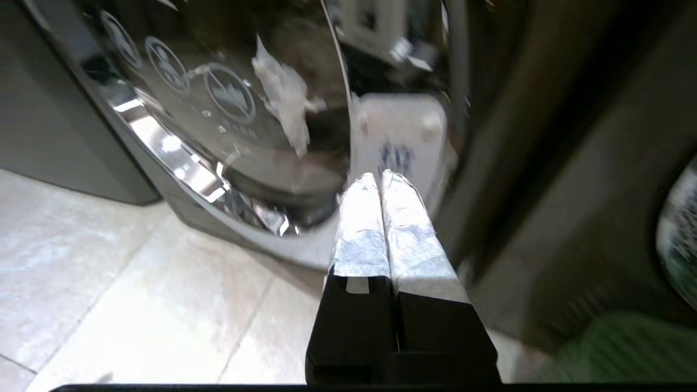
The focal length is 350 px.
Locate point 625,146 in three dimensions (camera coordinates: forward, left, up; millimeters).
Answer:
(316, -257, 46)

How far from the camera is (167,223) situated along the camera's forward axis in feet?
2.888

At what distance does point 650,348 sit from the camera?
18.50 inches

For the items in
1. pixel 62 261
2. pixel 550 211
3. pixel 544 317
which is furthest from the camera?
pixel 62 261

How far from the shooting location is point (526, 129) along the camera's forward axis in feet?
1.243

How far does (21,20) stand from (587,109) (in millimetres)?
754

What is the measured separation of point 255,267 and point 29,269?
524mm

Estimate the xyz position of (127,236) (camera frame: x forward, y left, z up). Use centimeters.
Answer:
(86.0, 53.8, -9.7)

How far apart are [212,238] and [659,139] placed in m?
0.832

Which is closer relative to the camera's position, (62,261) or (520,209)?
(520,209)

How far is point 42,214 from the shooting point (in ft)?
2.947

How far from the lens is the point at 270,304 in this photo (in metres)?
0.758

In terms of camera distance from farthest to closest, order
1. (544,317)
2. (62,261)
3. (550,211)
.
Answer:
1. (62,261)
2. (544,317)
3. (550,211)

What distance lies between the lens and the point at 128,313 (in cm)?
74.8

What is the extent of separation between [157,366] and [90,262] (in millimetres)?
320

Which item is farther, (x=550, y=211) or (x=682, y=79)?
(x=550, y=211)

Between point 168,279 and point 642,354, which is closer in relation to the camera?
point 642,354

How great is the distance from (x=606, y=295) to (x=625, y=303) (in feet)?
0.088

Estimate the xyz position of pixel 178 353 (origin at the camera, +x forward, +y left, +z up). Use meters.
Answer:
(0.700, 0.335, -0.314)

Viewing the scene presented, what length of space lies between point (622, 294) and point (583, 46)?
1.146ft

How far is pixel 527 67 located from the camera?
1.013 feet

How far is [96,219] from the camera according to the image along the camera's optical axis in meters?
0.890

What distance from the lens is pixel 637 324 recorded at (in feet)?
1.442
